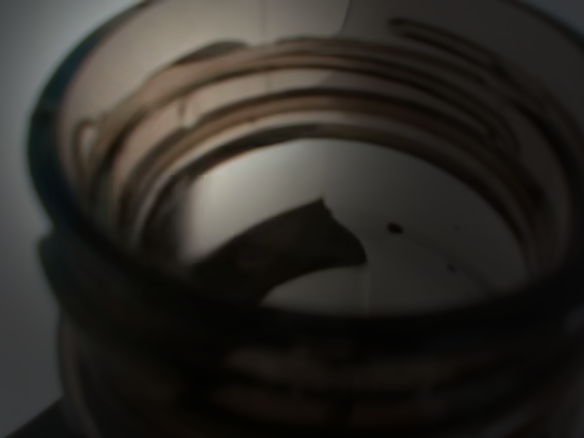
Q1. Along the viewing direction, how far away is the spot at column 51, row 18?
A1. I'd say 208 millimetres.

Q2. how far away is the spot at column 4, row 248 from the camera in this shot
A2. Somewhere near 226 millimetres.

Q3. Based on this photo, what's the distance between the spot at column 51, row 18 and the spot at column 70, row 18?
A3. Looks like 8 millimetres.

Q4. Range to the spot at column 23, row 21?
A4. 199 millimetres or so.

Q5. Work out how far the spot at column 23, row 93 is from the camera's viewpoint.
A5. The camera is 211 millimetres from the spot at column 23, row 93.

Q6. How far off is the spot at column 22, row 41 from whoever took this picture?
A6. The spot at column 22, row 41 sits about 202 millimetres away.

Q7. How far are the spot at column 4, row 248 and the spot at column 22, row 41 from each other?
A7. approx 82 millimetres

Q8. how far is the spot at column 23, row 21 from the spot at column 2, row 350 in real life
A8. Around 125 millimetres.

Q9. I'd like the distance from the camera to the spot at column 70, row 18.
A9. Depth: 214 millimetres.

